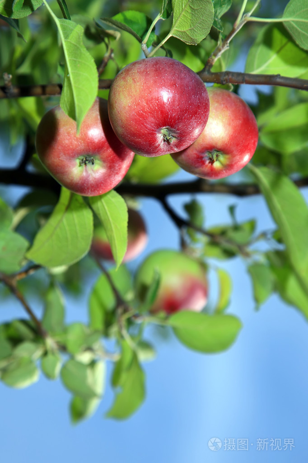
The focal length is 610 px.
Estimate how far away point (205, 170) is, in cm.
45.6
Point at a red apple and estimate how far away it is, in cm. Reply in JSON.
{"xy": [158, 106], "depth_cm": 40.4}
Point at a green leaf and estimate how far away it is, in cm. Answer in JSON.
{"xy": [76, 71], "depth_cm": 38.5}
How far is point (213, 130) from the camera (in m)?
0.448
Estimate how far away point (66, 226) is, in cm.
55.7
